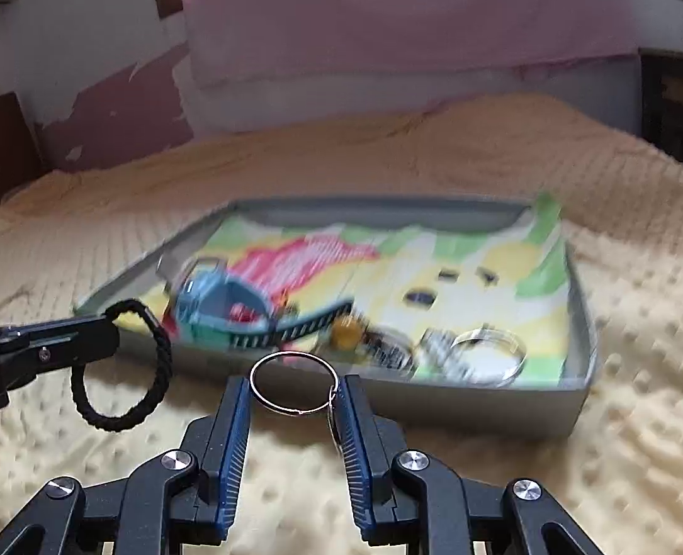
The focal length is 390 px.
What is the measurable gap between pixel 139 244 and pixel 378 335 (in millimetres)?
346

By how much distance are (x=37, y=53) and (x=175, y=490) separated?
188.8 cm

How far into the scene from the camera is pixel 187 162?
1025 millimetres

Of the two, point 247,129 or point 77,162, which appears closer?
point 247,129

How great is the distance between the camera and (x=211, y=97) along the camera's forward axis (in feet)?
3.62

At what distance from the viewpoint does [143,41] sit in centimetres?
102.1

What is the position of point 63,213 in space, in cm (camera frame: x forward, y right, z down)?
(92.5, -81.9, -20.2)

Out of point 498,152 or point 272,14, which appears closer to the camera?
point 498,152

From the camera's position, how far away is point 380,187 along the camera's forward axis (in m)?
0.67

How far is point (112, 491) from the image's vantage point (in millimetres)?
61

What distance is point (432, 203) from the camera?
374mm

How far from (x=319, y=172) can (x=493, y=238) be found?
51.0cm

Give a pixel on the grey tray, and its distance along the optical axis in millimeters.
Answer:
(576, 386), 134 millimeters

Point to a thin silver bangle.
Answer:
(296, 382)

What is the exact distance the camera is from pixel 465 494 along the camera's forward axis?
66 millimetres

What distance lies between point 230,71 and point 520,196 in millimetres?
964

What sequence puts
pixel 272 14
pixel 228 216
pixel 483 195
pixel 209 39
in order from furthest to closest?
pixel 209 39, pixel 272 14, pixel 483 195, pixel 228 216

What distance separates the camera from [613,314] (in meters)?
0.20

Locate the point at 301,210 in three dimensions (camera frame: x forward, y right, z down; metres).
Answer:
(0.424, -0.044, -0.074)
